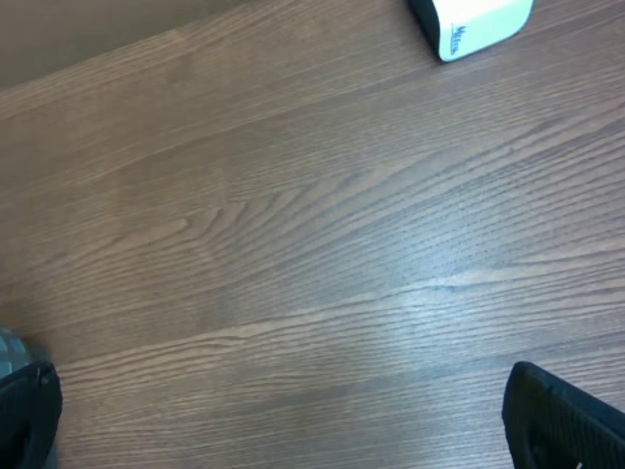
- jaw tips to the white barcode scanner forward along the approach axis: 36.7 cm.
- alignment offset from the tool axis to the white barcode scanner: Right: 17.6 cm, up: 7.6 cm.
